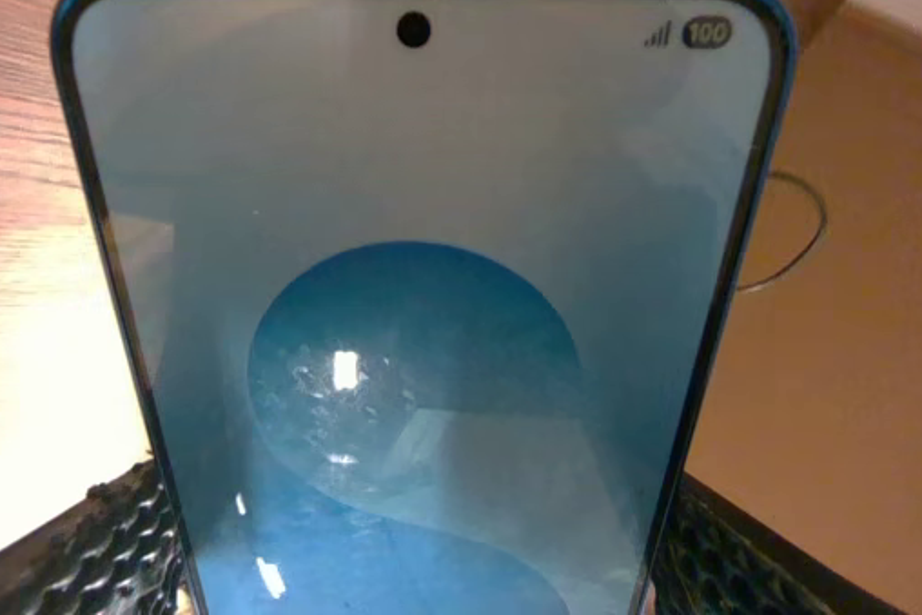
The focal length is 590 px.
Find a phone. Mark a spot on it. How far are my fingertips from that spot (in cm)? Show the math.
Where the fingertips would meet: at (421, 497), depth ≈ 9.5 cm
Phone: at (423, 164), depth ≈ 6.6 cm
Ahead = object depth - fingertip depth = 6.6 - 9.5 = -2.9 cm
Right of the fingertips ≈ 0.1 cm
Down from the fingertips ≈ -4.8 cm
Total distance = sqrt(ahead^2 + right^2 + down^2) = sqrt((-2.9)^2 + 0.1^2 + (-4.8)^2) = 5.6 cm
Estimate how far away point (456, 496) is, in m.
0.086
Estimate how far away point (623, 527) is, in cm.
8.7
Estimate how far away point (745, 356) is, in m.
0.820
